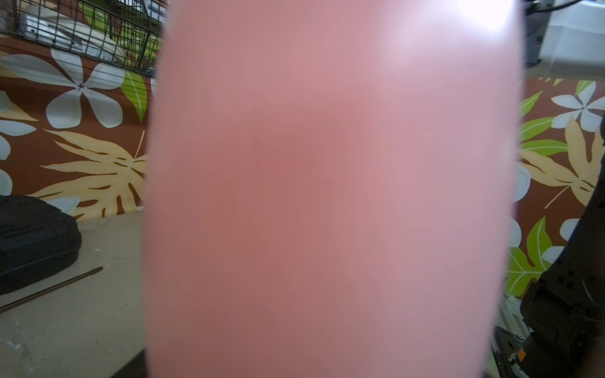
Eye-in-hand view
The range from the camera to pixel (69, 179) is 40 cm.
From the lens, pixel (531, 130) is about 51 cm away.
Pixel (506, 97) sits 7 cm from the camera.
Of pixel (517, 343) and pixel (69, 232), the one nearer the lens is pixel (69, 232).
